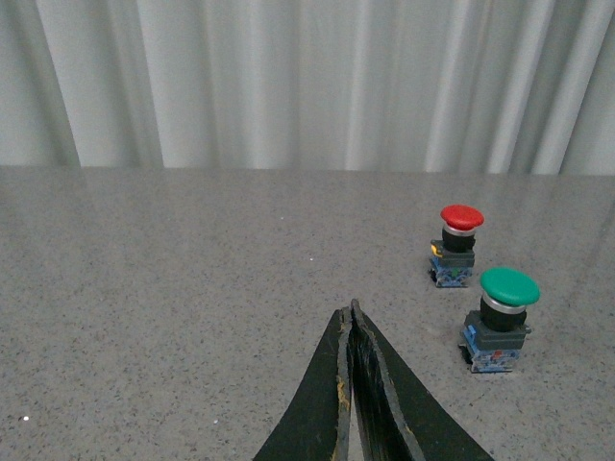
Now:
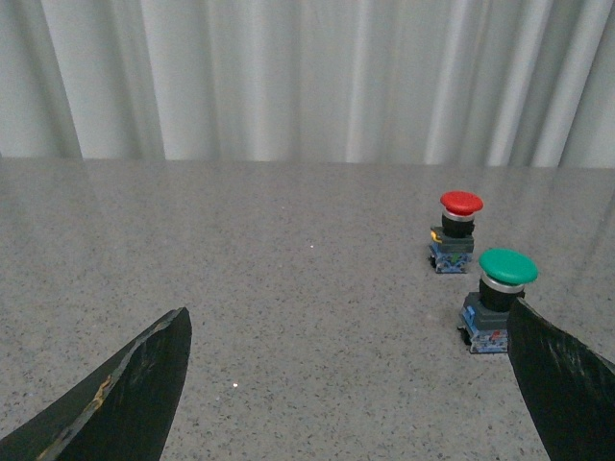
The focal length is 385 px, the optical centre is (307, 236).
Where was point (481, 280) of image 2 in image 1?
[483, 300]
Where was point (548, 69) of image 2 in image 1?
[548, 76]
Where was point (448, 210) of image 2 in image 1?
[448, 225]
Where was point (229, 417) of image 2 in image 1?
[227, 441]
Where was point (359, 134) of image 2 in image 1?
[359, 142]
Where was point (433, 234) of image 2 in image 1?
[434, 248]
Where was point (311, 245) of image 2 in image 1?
[311, 258]
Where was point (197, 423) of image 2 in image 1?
[195, 448]
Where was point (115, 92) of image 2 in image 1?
[113, 100]
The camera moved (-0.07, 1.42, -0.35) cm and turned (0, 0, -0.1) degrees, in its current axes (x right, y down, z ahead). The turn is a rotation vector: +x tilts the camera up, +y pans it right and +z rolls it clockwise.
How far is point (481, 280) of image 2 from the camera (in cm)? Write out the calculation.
In image 1: (483, 300)
Lens distortion: small
Corrected for the turn = (483, 300) rotated by (0, 0, 0.1) degrees = (483, 300)
Disparity in y = 300 - 280 = 20 px
Pixels from centre = 300 - 236 = 64 px
Depth = (focal length * move down - pixels from centre * move ahead) / disparity = (385 * 1.42 - 64 * (-0.35)) / 20 = (546.7 - (-22.4)) / 20 = 569.1 / 20 = 28.5 cm
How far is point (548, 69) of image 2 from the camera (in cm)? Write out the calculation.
In image 1: (548, 76)
Lens distortion: small
Corrected for the turn = (548, 76) rotated by (0, 0, 0.1) degrees = (548, 76)
Disparity in y = 76 - 69 = 7 px, too small to triangulate
Estimated depth: about 62.1 cm
